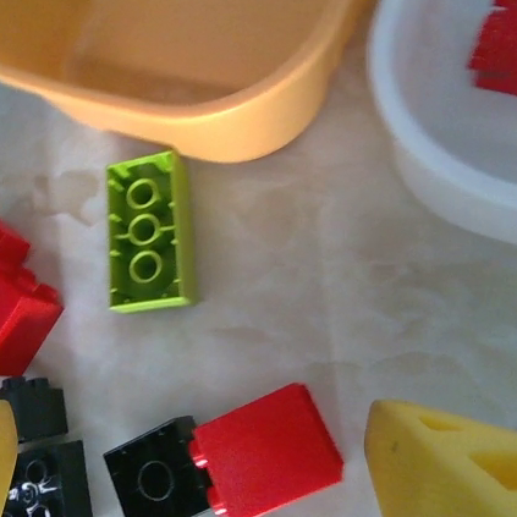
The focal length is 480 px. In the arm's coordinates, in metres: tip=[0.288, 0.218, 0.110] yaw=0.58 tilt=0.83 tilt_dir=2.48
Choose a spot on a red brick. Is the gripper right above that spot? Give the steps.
Red brick: at (268, 451)
Spot straight below the gripper: (260, 416)
Gap right in the picture ≈ 0.003 m
Gap up in the picture ≈ -0.010 m
Picture right, in the arm's axes = (cos(yaw), sin(yaw)) = (cos(0.58), sin(0.58)) = (0.836, 0.548)
Picture up, in the arm's axes = (-sin(yaw), cos(yaw)) = (-0.548, 0.836)
Move = gap right × picture right + gap up × picture up = 0.003 × (0.836, 0.548) + (-0.010) × (-0.548, 0.836) = (0.008, -0.007) m
New position = tip + move = (0.288, 0.218) + (0.008, -0.007) = (0.296, 0.211) m
Length of the move = √(0.008² + (-0.007)²) = 0.011 m
Lined up (within 0.02 m)? 0.011 < 0.02, so yes
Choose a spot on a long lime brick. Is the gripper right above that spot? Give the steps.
Long lime brick: at (149, 230)
Spot straight below the gripper: (260, 416)
Gap right in the picture ≈ -0.047 m
Gap up in the picture ≈ 0.075 m
Picture right, in the arm's axes = (cos(yaw), sin(yaw)) = (cos(0.58), sin(0.58)) = (0.836, 0.548)
Picture up, in the arm's axes = (-sin(yaw), cos(yaw)) = (-0.548, 0.836)
Move = gap right × picture right + gap up × picture up = -0.047 × (0.836, 0.548) + 0.075 × (-0.548, 0.836) = (-0.080, 0.037) m
New position = tip + move = (0.288, 0.218) + (-0.080, 0.037) = (0.208, 0.255) m
Length of the move = √((-0.080)² + 0.037²) = 0.088 m
Lined up (within 0.02 m)? 0.088 ≥ 0.02, so no
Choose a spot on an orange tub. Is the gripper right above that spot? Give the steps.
Orange tub: at (165, 18)
Spot straight below the gripper: (260, 416)
Gap right in the picture ≈ -0.041 m
Gap up in the picture ≈ 0.192 m
Picture right, in the arm's axes = (cos(yaw), sin(yaw)) = (cos(0.58), sin(0.58)) = (0.836, 0.548)
Picture up, in the arm's axes = (-sin(yaw), cos(yaw)) = (-0.548, 0.836)
Move = gap right × picture right + gap up × picture up = -0.041 × (0.836, 0.548) + 0.192 × (-0.548, 0.836) = (-0.139, 0.138) m
New position = tip + move = (0.288, 0.218) + (-0.139, 0.138) = (0.149, 0.356) m
Length of the move = √((-0.139)² + 0.138²) = 0.196 m
Lined up (within 0.02 m)? 0.196 ≥ 0.02, so no
